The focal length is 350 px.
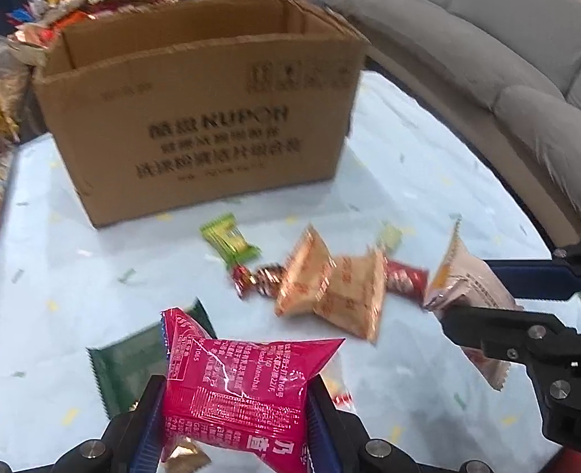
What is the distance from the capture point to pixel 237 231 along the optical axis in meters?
0.271

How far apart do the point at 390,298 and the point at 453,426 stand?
11.1 centimetres

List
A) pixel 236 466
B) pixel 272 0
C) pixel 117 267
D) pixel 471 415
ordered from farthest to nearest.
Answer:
pixel 272 0, pixel 117 267, pixel 471 415, pixel 236 466

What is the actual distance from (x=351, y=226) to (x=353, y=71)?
13.3cm

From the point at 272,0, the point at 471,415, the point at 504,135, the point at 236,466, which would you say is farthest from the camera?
the point at 504,135

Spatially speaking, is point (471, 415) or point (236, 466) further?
point (471, 415)

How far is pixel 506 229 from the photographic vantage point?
13.44 inches

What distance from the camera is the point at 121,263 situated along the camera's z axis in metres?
0.254

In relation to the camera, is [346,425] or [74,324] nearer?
[346,425]

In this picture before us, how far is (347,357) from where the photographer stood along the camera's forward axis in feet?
0.758

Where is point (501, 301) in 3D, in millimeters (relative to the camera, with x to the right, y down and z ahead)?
(95, 24, 133)

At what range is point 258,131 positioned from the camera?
25.9 cm

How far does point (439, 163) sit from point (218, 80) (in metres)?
0.287

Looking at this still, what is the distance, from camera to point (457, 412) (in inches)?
8.39

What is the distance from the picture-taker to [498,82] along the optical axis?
0.768 meters

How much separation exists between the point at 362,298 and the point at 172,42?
295 millimetres

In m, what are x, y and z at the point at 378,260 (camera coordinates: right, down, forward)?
(0.067, 0.016, 0.259)

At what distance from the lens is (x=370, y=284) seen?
0.246 meters

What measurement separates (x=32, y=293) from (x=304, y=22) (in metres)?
0.351

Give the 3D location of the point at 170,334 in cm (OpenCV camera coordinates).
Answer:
(-4.1, 3.3, 11.1)

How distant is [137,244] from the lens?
267mm

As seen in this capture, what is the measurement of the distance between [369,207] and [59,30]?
0.337 m
